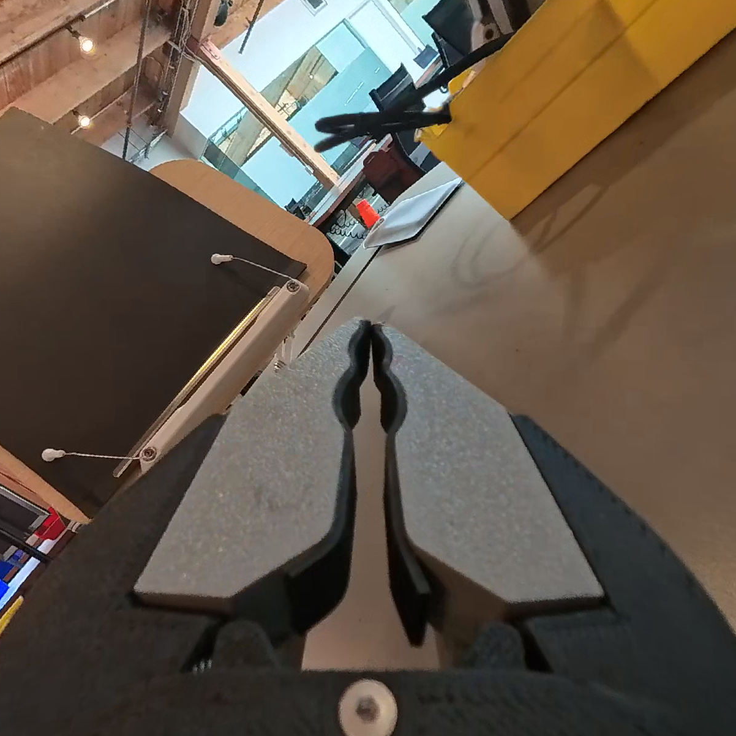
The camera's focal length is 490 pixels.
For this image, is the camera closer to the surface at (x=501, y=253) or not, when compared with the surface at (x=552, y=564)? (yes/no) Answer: no
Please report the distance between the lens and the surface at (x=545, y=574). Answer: 67 mm
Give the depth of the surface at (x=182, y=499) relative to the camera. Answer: 79 mm
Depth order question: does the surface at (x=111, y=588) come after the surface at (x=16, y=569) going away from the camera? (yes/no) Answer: no
